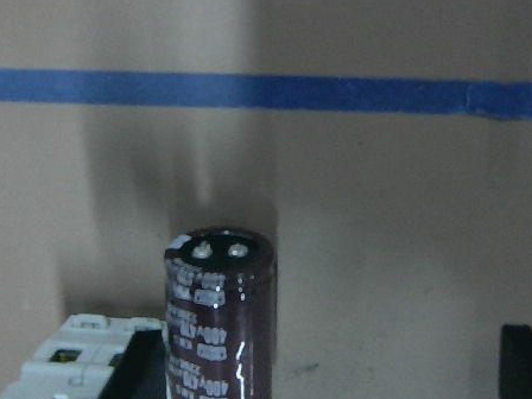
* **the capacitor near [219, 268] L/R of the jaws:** Left
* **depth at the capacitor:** 16 centimeters
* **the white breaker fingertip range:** 8 centimeters
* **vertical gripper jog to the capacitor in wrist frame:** Up by 2 centimeters
